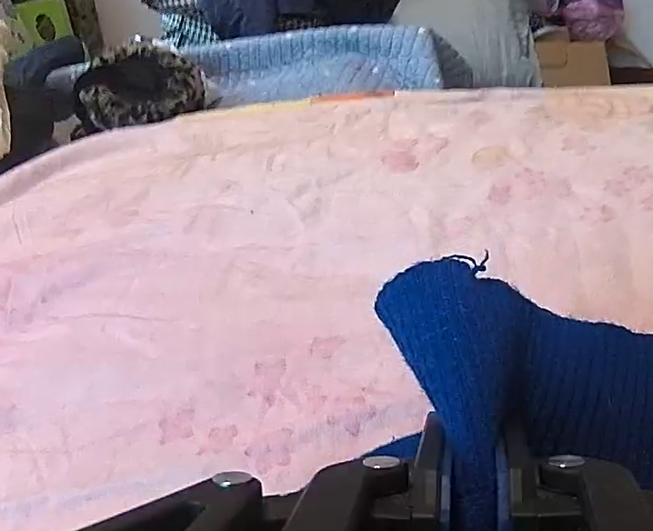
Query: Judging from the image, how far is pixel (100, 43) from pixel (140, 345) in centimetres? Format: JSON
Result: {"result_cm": 246.0}
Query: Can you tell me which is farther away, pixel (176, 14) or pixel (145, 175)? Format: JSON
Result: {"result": "pixel (176, 14)"}
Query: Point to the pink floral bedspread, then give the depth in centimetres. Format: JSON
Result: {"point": [206, 253], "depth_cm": 42.1}
